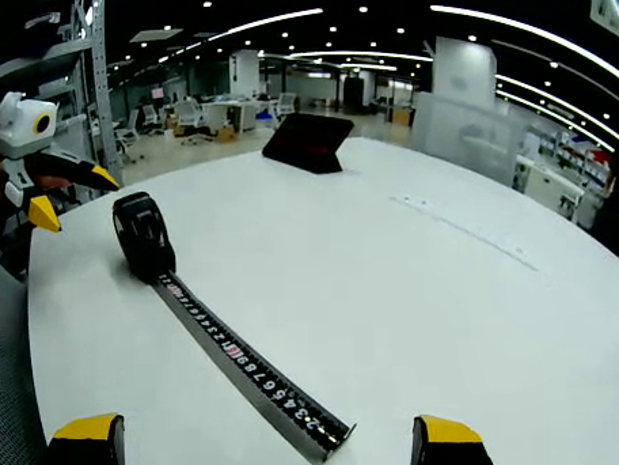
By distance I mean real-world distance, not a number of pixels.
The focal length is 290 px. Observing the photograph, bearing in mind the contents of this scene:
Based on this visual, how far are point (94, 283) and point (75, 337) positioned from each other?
0.268 ft

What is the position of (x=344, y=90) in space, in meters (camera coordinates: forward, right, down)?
(5.795, 0.842, -3.144)

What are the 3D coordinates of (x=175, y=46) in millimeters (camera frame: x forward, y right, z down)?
(4794, -2633, -4162)

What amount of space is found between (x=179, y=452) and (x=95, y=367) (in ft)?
0.338

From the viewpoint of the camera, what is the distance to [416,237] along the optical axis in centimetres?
36.6

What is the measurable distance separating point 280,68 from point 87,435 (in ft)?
22.247

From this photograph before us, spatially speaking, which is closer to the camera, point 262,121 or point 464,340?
point 464,340

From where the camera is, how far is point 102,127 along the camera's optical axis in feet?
2.718

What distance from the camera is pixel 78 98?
106.2cm

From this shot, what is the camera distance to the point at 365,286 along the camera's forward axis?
0.275 metres

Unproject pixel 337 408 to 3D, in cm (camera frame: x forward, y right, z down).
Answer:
(16.3, 2.2, 11.4)

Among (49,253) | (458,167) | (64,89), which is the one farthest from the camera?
(64,89)

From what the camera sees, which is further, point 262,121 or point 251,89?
point 251,89

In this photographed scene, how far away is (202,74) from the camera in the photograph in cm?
537.6

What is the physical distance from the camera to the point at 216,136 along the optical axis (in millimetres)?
4335

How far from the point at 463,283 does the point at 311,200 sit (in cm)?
25.1

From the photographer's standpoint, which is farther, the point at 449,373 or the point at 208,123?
the point at 208,123

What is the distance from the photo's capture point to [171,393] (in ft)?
0.517

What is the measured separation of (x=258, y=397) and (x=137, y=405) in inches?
3.40

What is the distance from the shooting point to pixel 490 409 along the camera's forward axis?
0.518 ft

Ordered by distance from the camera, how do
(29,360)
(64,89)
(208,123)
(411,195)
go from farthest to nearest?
(208,123) > (64,89) > (411,195) > (29,360)

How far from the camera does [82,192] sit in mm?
882

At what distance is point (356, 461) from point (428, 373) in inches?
3.59
